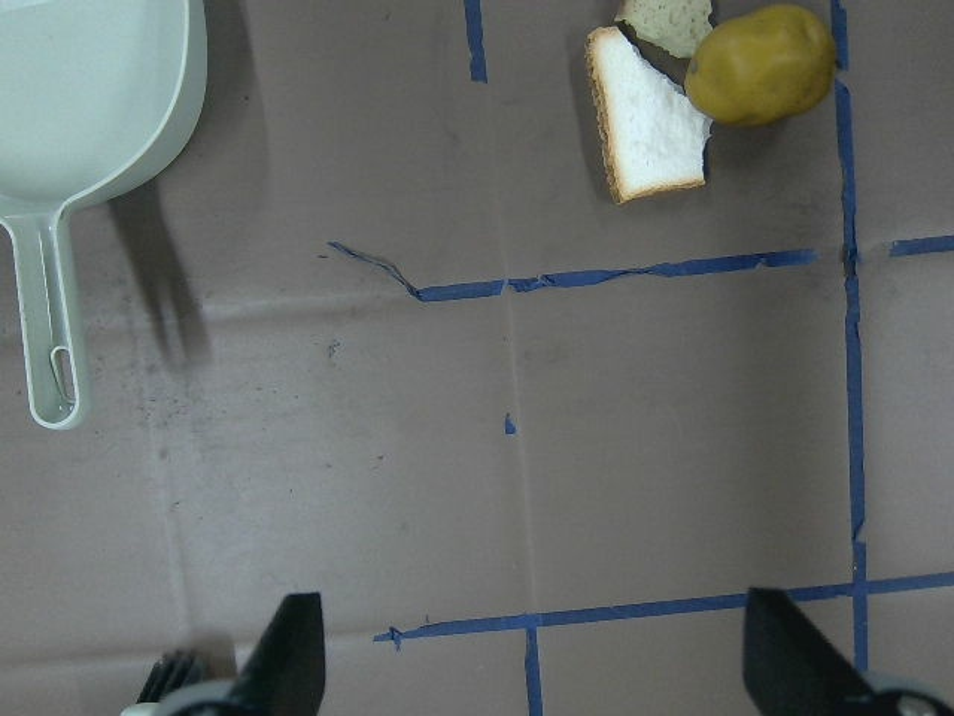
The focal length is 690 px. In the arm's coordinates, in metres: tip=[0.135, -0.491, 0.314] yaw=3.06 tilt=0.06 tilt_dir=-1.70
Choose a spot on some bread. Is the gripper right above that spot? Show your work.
Bread: at (653, 134)
Going straight down, the gripper lands at: (497, 418)
Error right in the image ~ 0.102 m
Error up in the image ~ 0.183 m
Image right, in the arm's axes = (cos(yaw), sin(yaw)) = (cos(3.06), sin(3.06)) = (-0.997, 0.082)
Image up, in the arm's axes = (-sin(yaw), cos(yaw)) = (-0.082, -0.997)
Move = error right * image right + error up * image up = 0.102 * (-0.997, 0.082) + 0.183 * (-0.082, -0.997) = (-0.117, -0.174) m
Goal = tip + move = (0.135, -0.491) + (-0.117, -0.174) = (0.018, -0.665) m
Length of the move = sqrt((-0.117)**2 + (-0.174)**2) = 0.210 m
Lined up (within 0.02 m)? 0.210 >= 0.02, so no
